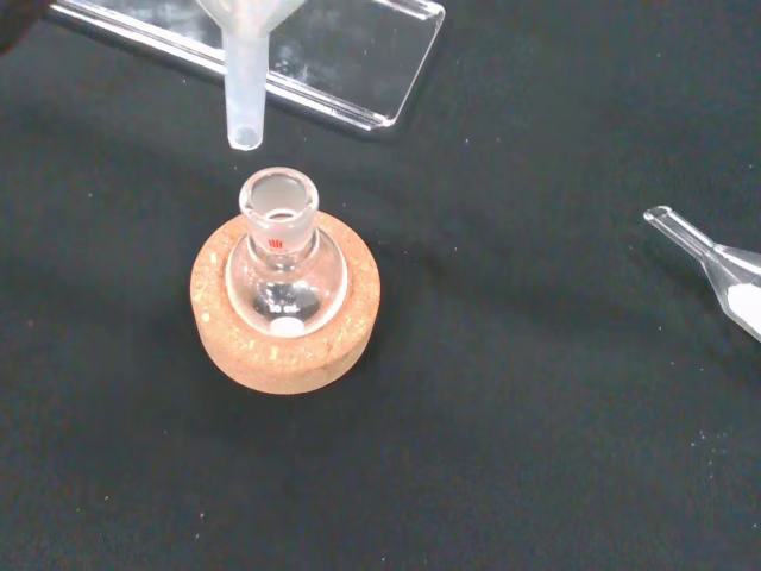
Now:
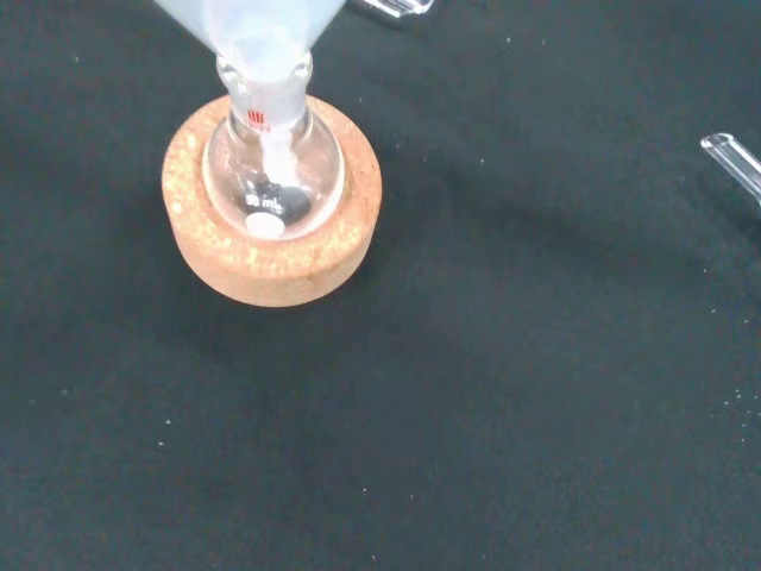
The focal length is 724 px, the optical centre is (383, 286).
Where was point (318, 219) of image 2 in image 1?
[327, 315]
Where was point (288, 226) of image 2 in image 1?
[304, 325]
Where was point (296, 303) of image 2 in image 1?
[312, 389]
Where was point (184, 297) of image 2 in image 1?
[210, 396]
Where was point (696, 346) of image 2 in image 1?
[659, 396]
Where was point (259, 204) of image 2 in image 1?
[281, 310]
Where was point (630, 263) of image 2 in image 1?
[595, 327]
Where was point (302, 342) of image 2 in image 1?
[319, 425]
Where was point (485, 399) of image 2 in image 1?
[484, 461]
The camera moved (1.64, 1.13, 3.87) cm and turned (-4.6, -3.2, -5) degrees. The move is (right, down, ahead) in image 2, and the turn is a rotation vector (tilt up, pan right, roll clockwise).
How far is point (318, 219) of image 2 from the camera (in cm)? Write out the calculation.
In image 1: (327, 315)
Lens distortion: small
Corrected for the turn = (327, 315) rotated by (4.6, 3.2, 5) degrees = (368, 254)
Shift in x = 368 − 318 = 50 px
Pixels from centre = 368 − 383 = -15 px
Depth = (focal length × move right − pixels from centre × move ahead) / shift = (724 × 1.64 − (-15) × 3.87) / 50 = (1187.36 − (-58.05)) / 50 = 1245.41 / 50 = 24.9 cm
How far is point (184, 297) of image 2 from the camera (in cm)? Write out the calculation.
In image 1: (210, 396)
Lens distortion: small
Corrected for the turn = (210, 396) rotated by (4.6, 3.2, 5) degrees = (247, 323)
Shift in x = 247 − 184 = 63 px
Pixels from centre = 247 − 383 = -136 px
Depth = (focal length × move right − pixels from centre × move ahead) / shift = (724 × 1.64 − (-136) × 3.87) / 63 = (1187.36 − (-526.32)) / 63 = 1713.68 / 63 = 27.2 cm
